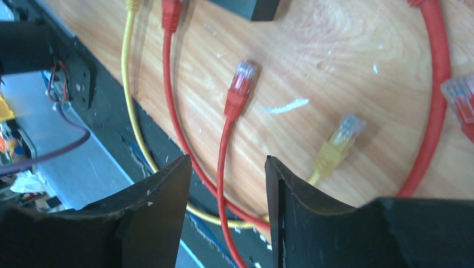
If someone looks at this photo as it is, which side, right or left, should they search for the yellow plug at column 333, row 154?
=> right
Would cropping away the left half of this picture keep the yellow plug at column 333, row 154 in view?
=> yes
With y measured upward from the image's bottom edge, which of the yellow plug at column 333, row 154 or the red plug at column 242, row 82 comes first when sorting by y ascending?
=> the yellow plug
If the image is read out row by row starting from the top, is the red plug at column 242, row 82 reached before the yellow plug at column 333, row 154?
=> yes
